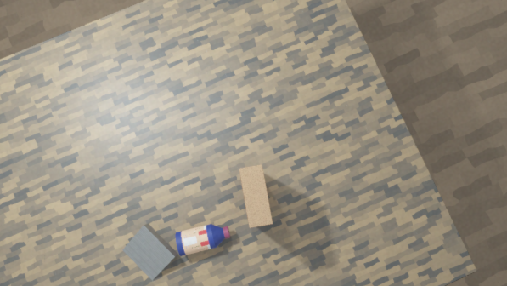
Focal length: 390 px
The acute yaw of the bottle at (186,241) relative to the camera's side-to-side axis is 14 deg.
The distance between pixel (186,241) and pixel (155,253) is 92 mm.
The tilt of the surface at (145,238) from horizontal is 28 deg.
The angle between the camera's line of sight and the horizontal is 83 deg.
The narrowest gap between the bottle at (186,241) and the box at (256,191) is 54 mm.
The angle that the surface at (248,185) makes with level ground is 0 deg.
